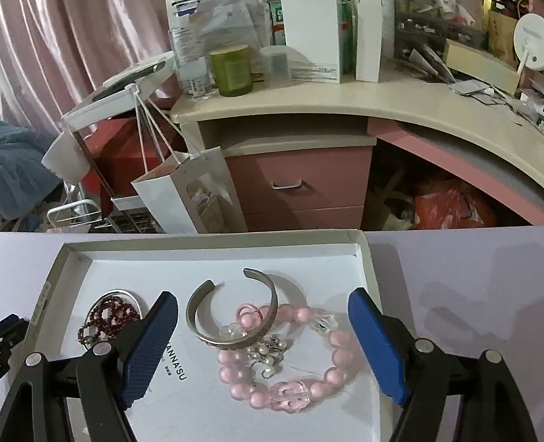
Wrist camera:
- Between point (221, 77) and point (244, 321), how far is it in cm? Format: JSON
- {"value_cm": 44.5}
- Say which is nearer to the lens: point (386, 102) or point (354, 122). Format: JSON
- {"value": "point (386, 102)"}
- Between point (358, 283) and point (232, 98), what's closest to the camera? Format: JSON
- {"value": "point (358, 283)"}
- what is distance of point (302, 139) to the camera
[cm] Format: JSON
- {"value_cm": 51.5}
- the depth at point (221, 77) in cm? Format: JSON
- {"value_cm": 44.6}
